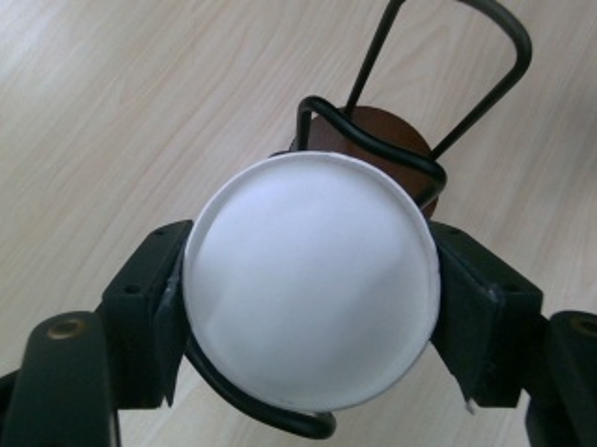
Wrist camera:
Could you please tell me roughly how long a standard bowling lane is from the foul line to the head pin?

It is about 18.3 metres, or 60 feet, long.

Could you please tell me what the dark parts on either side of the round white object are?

They are the jaws of the gripper.

Estimate how far from the lens pixel x=504, y=226 is.

29 cm or so.

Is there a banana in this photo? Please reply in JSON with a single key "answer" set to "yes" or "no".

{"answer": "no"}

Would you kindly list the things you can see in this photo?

I can see a round white object, dark gripper jaws, a bent black wire or rod item, a round brown piece and a pale wood-grain surface.

